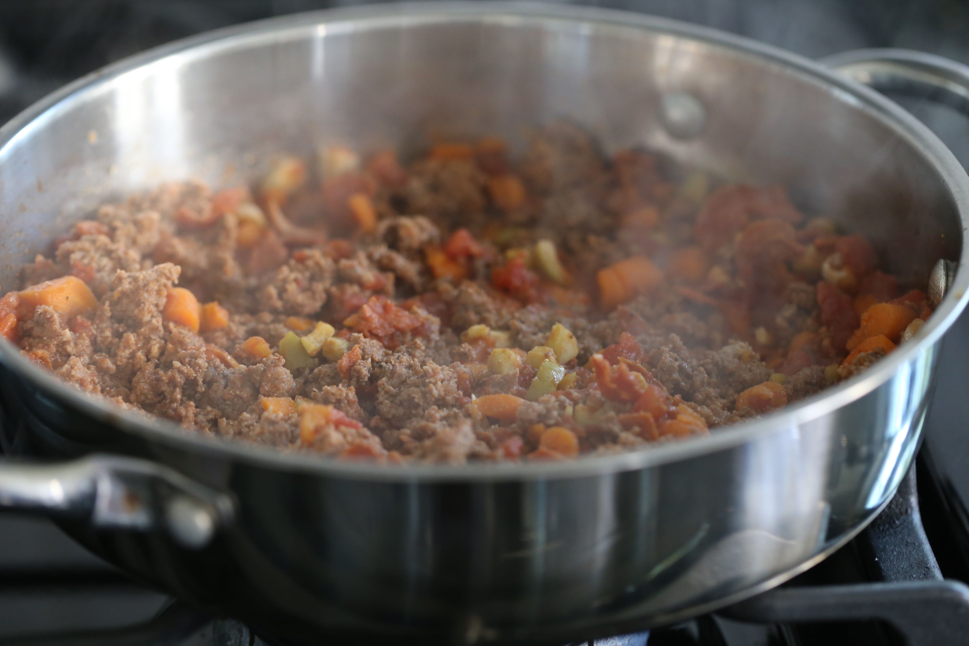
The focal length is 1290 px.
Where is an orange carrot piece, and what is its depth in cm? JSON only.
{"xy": [58, 297], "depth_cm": 35.8}
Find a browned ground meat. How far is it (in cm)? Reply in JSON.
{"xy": [457, 307], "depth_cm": 39.1}
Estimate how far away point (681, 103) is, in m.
0.443
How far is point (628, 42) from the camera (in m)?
0.442
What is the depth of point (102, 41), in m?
0.549
